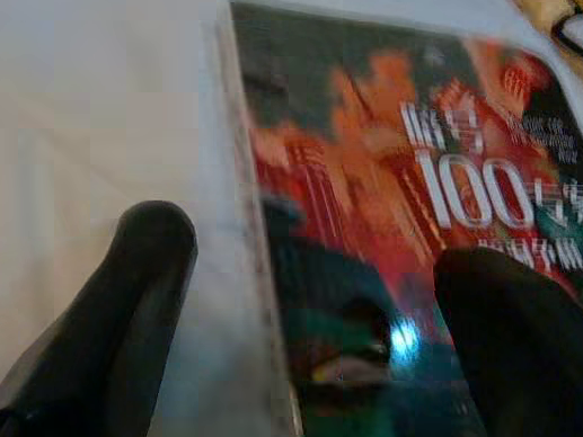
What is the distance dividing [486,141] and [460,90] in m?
0.02

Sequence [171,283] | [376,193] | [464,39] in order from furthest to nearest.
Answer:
1. [464,39]
2. [376,193]
3. [171,283]

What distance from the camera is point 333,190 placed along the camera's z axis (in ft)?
0.43

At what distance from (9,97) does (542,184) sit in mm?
168

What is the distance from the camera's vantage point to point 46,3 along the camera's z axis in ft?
0.44

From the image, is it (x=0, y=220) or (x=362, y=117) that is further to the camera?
(x=362, y=117)

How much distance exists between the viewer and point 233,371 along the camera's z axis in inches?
4.03

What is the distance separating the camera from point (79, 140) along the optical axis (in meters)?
0.12

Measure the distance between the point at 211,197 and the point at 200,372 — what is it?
0.145 ft

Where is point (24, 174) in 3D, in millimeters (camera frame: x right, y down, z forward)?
(-64, -11, 107)

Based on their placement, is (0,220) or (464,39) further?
(464,39)

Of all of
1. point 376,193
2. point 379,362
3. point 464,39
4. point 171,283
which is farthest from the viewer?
point 464,39

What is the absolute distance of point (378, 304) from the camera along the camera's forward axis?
0.392ft

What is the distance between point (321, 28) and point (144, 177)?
8.5cm

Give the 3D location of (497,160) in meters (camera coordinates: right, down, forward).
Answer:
(0.070, -0.020, 0.160)

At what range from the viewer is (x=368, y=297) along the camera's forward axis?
0.391 feet

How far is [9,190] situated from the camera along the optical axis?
104mm

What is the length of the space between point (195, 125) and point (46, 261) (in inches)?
2.13

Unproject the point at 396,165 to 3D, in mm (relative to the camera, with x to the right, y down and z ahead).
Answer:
(32, -16, 143)

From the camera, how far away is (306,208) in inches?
4.90

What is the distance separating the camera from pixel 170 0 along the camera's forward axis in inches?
5.92

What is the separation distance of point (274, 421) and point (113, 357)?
0.172 feet
